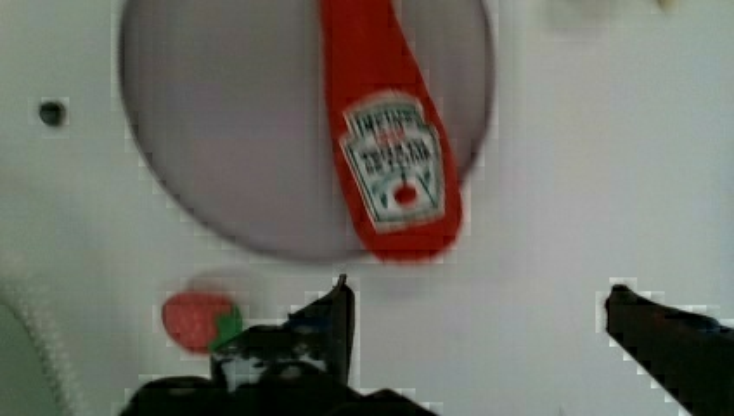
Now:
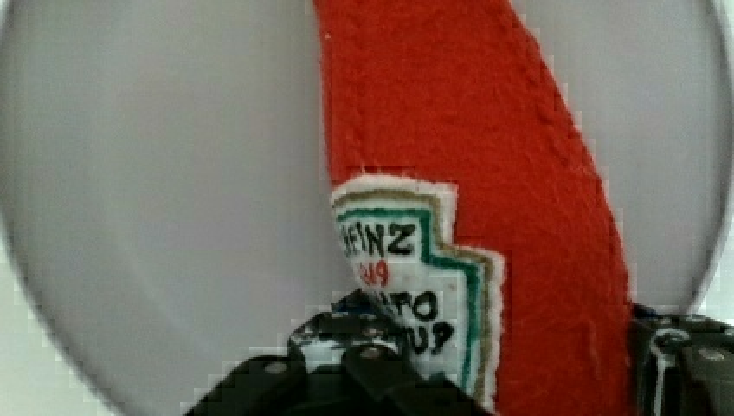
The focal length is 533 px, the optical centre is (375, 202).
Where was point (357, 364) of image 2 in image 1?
on the gripper
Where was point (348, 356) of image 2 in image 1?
on the gripper
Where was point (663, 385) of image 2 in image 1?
on the gripper
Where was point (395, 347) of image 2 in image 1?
on the gripper
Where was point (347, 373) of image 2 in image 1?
on the gripper
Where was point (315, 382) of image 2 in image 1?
on the gripper
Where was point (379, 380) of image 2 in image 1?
on the gripper
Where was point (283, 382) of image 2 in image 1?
on the gripper
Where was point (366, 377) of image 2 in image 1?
on the gripper
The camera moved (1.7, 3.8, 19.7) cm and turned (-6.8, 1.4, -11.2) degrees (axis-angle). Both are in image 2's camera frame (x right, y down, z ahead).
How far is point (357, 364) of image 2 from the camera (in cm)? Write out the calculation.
In image 1: it moves with the camera, so can't triangulate
Estimated depth ~ 10.4 cm
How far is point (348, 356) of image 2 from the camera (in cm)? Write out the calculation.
In image 1: it moves with the camera, so can't triangulate
Estimated depth ~ 10.8 cm
